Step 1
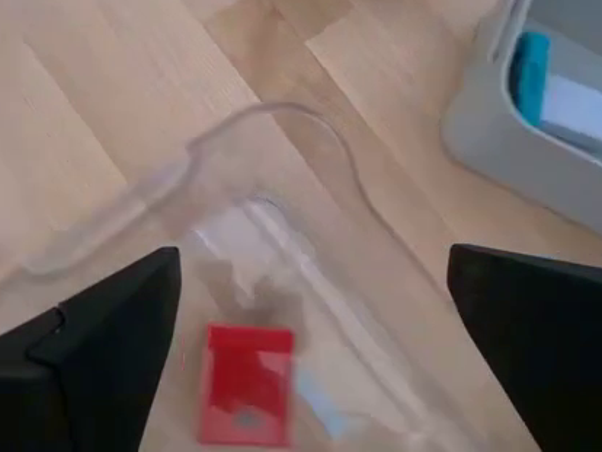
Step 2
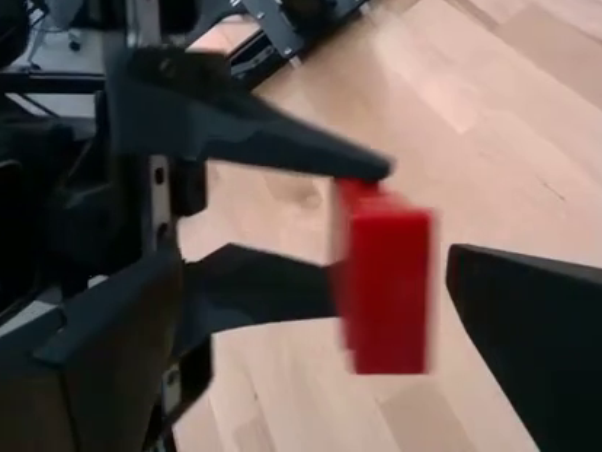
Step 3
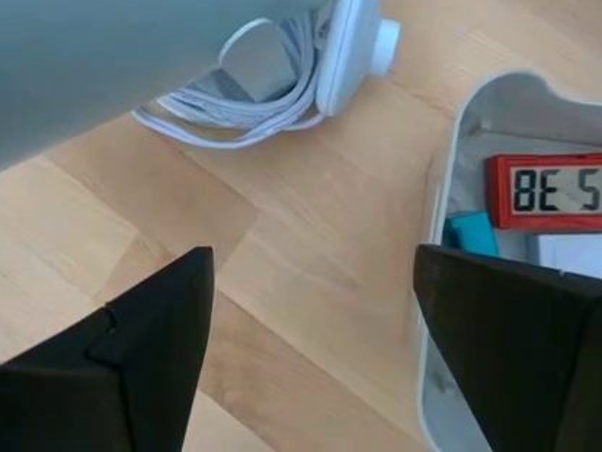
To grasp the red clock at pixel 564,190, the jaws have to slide right.
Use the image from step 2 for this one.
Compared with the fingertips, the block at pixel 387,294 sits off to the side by 1.3 cm to the right.
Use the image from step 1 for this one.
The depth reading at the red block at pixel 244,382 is 23.0 cm.
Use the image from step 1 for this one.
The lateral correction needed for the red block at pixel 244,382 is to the left.
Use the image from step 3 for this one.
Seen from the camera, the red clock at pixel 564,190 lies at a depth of 21.8 cm.
